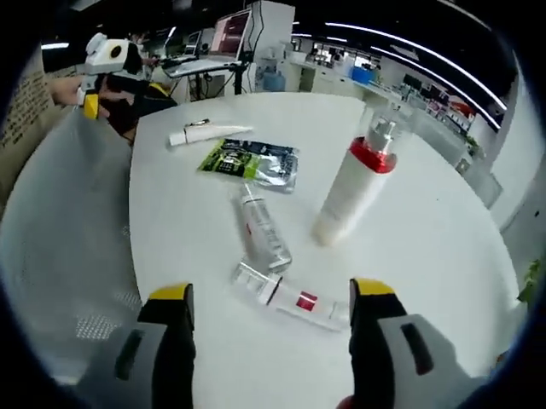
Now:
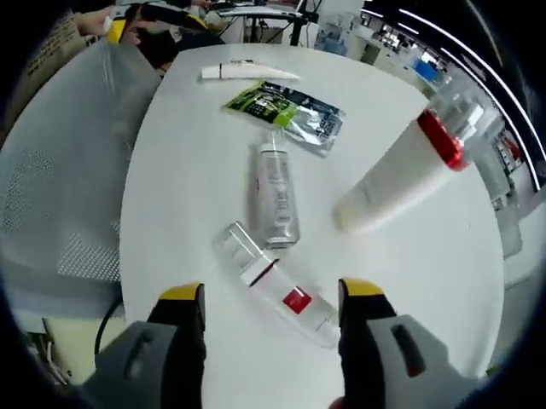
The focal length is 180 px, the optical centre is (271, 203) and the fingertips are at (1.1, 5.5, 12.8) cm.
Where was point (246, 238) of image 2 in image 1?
[252, 271]
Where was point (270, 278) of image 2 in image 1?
[280, 293]
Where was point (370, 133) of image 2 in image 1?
[323, 160]
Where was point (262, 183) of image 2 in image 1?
[251, 227]
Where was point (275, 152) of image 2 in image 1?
[254, 200]
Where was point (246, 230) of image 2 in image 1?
[250, 265]
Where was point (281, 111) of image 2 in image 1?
[247, 163]
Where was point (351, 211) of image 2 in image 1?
[326, 228]
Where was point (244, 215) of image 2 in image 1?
[244, 254]
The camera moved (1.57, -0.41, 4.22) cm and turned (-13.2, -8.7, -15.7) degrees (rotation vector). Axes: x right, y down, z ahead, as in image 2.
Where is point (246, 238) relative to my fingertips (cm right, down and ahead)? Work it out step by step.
In image 1: (252, 271)
Lens distortion: small
Without the rotation = (252, 271) rotated by (13.2, 8.7, 15.7) degrees = (268, 223)
Disparity in x = 268 - 246 = 22 px
Pixels from centre = 268 - 271 = -3 px
Depth = (focal length * move right - pixels from centre * move ahead) / disparity = (180 * 1.57 - (-3) * 4.22) / 22 = (282.6 - (-12.66)) / 22 = 295.26 / 22 = 13.4 cm
Right of the camera = (x - centre x) * depth / focal length = (246 - 271) * 13.4 / 180 = -1.9 cm
Down from the camera = (y - centre y) * depth / focal length = (238 - 203) * 13.4 / 180 = 2.6 cm
Offset = (right, down, depth) - fingertips = (-1.9, 2.6, 13.4) - (1.1, 5.5, 12.8) = (-3.0, -2.9, 0.6) cm
Between the fingers? no
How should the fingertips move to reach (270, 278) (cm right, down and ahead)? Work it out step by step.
In image 1: (280, 293)
Lens distortion: too large to triangulate
Estimated depth: about 11.0 cm
Right of the camera: about -0.1 cm
Down from the camera: about 4.8 cm
Offset = (right, down, depth) - fingertips = (-0.1, 4.8, 11.0) - (1.1, 5.5, 12.8) = (-1.2, -0.7, -1.8) cm
Between the fingers? yes
